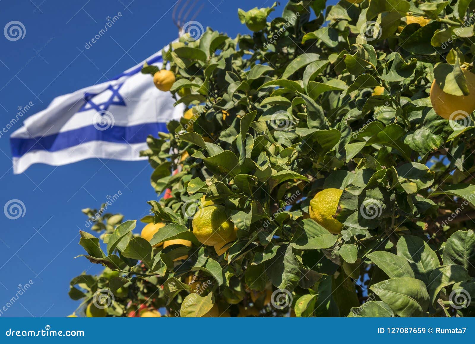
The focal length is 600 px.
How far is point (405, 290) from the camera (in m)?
0.930
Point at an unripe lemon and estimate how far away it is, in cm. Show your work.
Position in the image: (326, 209)
Opposite edges: (324, 189), (329, 231)
Span in the image = sqrt((329 - 324)**2 + (231 - 189)**2) = 42 px
Physical span ~ 7.2 cm
Depth = focal length * physical span / span in the image = 600 * 7.2 / 42 = 102.9 cm
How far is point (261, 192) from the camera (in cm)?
103.6
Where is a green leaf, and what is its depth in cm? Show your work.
Position in the image: (403, 296)
Opposite edges: (372, 285), (429, 305)
Span in the image = sqrt((429 - 372)**2 + (305 - 285)**2) = 60 px
Physical span ~ 9.3 cm
Depth = focal length * physical span / span in the image = 600 * 9.3 / 60 = 93.0 cm
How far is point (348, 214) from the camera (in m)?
0.999
